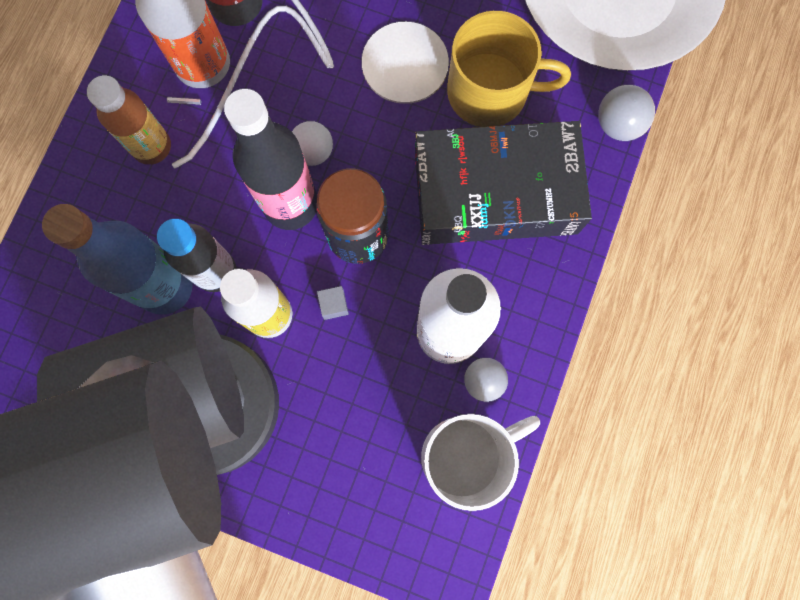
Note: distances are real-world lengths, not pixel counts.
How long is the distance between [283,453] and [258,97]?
1.163 feet

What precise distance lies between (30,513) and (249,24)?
2.033 feet

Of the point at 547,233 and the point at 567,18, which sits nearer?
the point at 547,233

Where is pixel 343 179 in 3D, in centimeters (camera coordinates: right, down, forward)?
(-5.1, -10.8, 65.7)

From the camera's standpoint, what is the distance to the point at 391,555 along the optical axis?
0.713 meters

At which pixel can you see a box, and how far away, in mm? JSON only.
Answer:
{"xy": [501, 182], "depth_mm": 720}

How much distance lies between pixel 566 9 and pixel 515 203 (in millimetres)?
257

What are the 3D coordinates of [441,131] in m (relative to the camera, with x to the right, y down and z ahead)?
(0.041, -0.168, 0.729)

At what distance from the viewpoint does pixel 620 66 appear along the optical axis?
30.77 inches

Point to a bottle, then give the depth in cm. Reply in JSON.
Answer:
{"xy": [129, 120], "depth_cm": 69.2}

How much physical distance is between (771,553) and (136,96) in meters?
1.460

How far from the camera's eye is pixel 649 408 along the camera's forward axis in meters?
1.537

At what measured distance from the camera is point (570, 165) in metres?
0.723

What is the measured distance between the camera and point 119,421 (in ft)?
1.184

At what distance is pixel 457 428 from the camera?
2.397ft

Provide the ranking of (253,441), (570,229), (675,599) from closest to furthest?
(253,441) → (570,229) → (675,599)

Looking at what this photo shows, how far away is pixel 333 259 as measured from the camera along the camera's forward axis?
766 millimetres

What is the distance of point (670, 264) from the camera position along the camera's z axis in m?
1.593

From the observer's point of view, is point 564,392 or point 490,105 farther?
point 564,392
